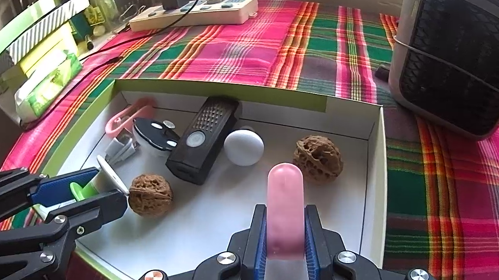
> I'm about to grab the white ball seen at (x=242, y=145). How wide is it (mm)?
about 25 mm
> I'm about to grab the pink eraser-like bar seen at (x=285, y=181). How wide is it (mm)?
about 17 mm
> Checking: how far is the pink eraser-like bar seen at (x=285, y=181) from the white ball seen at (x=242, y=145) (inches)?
about 1.8 in
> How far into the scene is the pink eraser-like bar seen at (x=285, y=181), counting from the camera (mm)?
about 114 mm
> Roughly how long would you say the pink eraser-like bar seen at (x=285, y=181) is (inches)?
about 1.8 in
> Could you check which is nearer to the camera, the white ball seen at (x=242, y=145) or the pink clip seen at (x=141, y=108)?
the white ball
